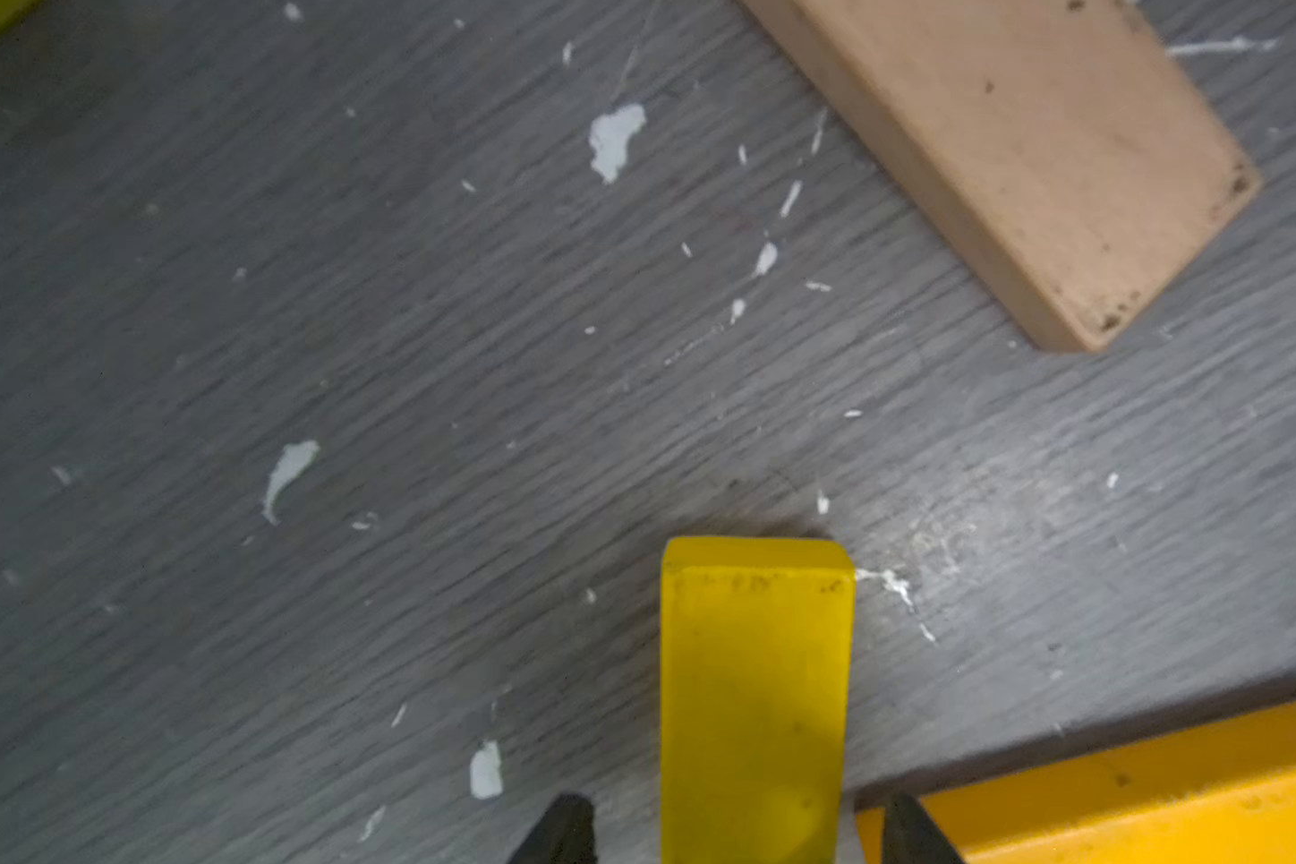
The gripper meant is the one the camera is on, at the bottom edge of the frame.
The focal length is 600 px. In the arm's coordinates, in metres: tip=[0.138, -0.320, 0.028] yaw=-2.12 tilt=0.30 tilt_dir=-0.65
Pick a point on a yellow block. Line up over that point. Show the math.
Yellow block: at (754, 722)
Going straight down, the gripper lands at: (721, 828)
Offset right in the picture ≈ 0.005 m
Offset up in the picture ≈ 0.017 m
Picture right, in the arm's axes = (cos(yaw), sin(yaw)) = (cos(-2.12), sin(-2.12)) = (-0.522, -0.853)
Picture up, in the arm's axes = (-sin(yaw), cos(yaw)) = (0.853, -0.522)
Move = offset right × picture right + offset up × picture up = 0.005 × (-0.522, -0.853) + 0.017 × (0.853, -0.522) = (0.012, -0.013) m
Target = tip + move = (0.138, -0.320) + (0.012, -0.013) = (0.150, -0.333) m
Length of the move = √(0.012² + (-0.013)²) = 0.018 m
Lined up before moving (within 0.02 m)? 0.018 < 0.02, so yes
